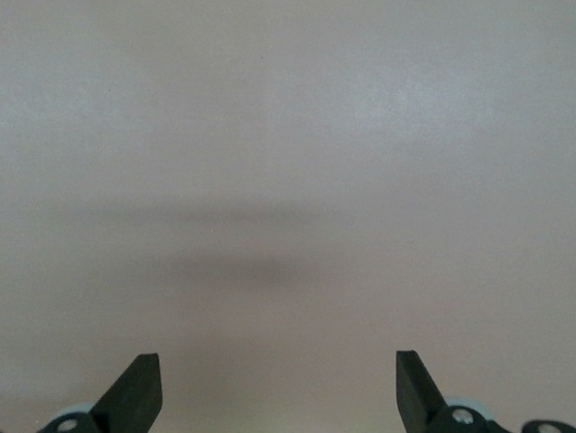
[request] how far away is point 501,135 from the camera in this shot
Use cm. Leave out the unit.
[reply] 57.5
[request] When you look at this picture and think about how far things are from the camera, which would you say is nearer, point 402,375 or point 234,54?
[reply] point 402,375
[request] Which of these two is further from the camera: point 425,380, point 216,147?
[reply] point 216,147
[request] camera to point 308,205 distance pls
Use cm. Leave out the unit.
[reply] 62.3
